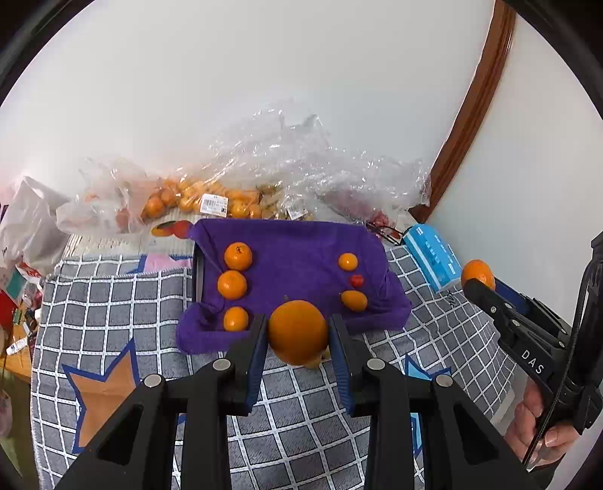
Where along the depth axis is the red cherry tomato located at (356,280), counting from the camera? No need to be exact.
378 millimeters.
Who's closer to the camera, the smooth round orange mandarin located at (297,332) or the surface at (469,187)?
The smooth round orange mandarin located at (297,332).
Given the surface at (432,143) and the surface at (201,233), return the one closer to the camera.
The surface at (201,233).
How far off is the surface at (421,410) from whoever took this picture? No need to be exact.
60 millimeters.
Distance from the red cherry tomato located at (356,280) to the smooth round orange mandarin located at (297,332)? No need to be exact.
293 millimeters.
